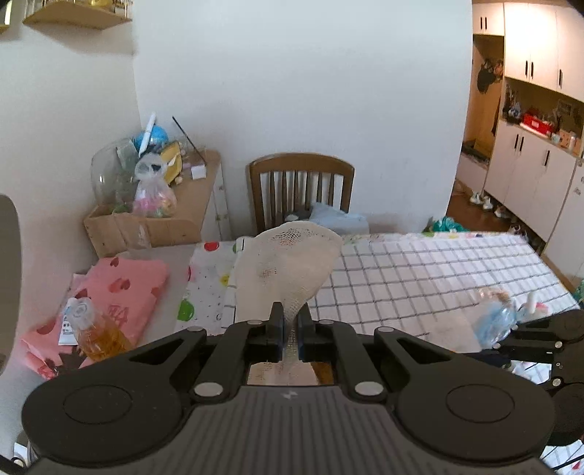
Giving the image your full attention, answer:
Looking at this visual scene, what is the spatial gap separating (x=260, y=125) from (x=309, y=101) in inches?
9.37

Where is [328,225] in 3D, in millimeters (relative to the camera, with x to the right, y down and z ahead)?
(160, -71, 1105)

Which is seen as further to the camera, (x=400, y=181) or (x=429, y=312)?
(x=400, y=181)

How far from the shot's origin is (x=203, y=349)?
86 mm

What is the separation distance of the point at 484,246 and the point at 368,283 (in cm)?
41.2

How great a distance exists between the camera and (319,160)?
111.7 cm

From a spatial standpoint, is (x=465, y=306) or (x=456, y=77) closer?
(x=465, y=306)

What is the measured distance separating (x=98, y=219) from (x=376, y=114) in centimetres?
118.4

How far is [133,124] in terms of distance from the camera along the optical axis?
927 mm

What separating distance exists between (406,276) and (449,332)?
0.546ft

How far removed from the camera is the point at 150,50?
2.720 ft

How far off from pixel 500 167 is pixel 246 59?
2.53 metres

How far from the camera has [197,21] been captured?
0.80 metres

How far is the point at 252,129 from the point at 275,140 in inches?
4.50

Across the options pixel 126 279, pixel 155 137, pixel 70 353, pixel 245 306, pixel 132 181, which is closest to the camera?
pixel 245 306

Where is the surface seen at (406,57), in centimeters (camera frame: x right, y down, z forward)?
(54.1, -85.9, 96.6)

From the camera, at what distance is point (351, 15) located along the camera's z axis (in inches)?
33.24

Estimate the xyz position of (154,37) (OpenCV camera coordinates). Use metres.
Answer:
(-0.565, -0.862, 0.797)

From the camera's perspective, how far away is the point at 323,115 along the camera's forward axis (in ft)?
3.66

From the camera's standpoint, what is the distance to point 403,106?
1.11 meters

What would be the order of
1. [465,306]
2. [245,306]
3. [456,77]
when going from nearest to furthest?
[245,306] < [465,306] < [456,77]

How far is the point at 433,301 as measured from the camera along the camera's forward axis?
1.655 feet

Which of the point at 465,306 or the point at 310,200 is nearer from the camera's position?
the point at 465,306
